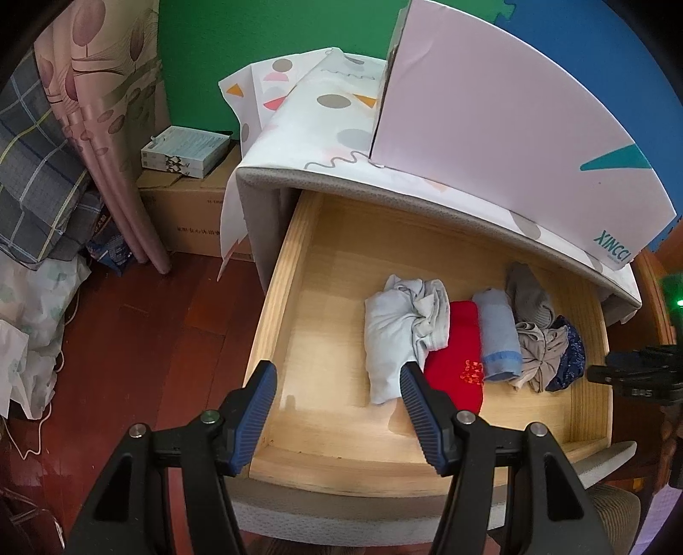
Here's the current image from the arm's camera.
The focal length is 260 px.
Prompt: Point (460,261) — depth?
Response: 31 centimeters

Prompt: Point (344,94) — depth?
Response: 21 centimeters

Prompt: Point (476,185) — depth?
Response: 15 centimeters

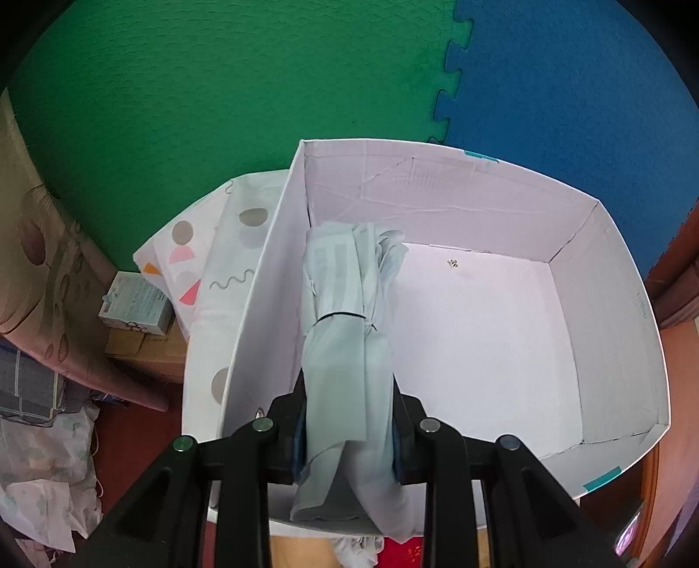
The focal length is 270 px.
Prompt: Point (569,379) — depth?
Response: 19 centimeters

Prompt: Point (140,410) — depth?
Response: 58 centimeters

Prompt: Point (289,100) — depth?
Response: 26 centimeters

